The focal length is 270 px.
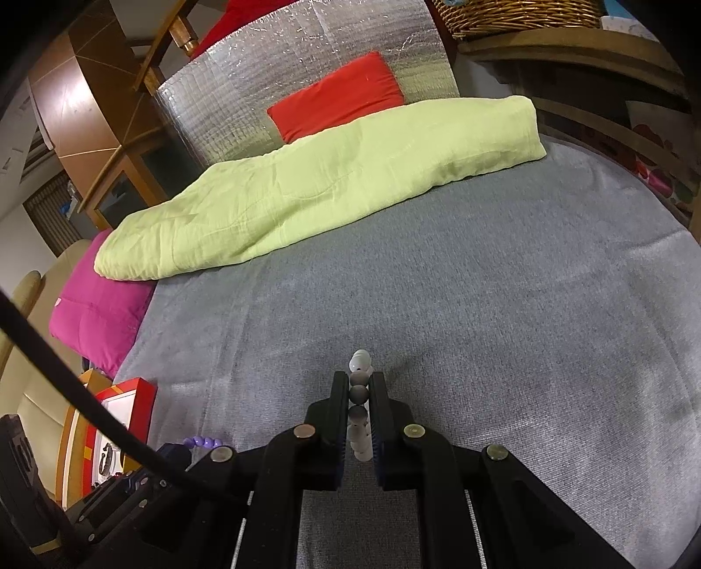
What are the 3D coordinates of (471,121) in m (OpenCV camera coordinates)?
(0.160, -0.259, 0.281)

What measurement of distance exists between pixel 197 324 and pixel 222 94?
83.8 centimetres

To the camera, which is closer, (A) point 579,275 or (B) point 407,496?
(B) point 407,496

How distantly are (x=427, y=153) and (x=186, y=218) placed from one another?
0.404 m

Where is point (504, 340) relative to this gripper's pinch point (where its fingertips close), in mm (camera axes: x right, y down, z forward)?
(105, -14, 42)

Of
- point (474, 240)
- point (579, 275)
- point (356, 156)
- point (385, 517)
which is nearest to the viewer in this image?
point (385, 517)

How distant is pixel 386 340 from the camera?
0.211m

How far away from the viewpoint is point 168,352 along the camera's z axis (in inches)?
13.50

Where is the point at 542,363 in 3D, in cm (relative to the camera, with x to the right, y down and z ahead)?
(12.7, 3.7, 14.8)

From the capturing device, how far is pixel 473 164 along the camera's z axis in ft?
0.996

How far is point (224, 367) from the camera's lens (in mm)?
271

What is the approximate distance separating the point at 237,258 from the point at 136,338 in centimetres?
31.9

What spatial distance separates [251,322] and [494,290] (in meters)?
0.258

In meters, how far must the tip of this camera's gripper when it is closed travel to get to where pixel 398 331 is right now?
0.092

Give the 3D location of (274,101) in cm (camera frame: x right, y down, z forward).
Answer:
(-27.2, -69.5, 67.4)

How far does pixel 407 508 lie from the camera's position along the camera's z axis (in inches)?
4.91

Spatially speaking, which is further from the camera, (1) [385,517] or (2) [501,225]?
(2) [501,225]

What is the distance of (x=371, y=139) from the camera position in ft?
1.170

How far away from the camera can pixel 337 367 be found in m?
0.213

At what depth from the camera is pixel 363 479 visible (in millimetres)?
147

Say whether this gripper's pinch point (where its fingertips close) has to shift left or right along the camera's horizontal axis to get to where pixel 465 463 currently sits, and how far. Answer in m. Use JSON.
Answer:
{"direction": "right", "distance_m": 0.031}

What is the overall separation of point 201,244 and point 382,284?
31.4cm

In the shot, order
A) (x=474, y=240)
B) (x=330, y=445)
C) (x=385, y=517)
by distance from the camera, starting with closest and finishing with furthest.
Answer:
(x=330, y=445)
(x=385, y=517)
(x=474, y=240)

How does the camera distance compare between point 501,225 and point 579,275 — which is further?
point 501,225

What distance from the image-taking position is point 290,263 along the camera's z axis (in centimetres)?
34.8

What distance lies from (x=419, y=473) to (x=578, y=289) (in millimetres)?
206

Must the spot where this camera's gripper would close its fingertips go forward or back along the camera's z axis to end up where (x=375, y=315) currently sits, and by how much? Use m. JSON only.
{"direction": "forward", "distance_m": 0.103}
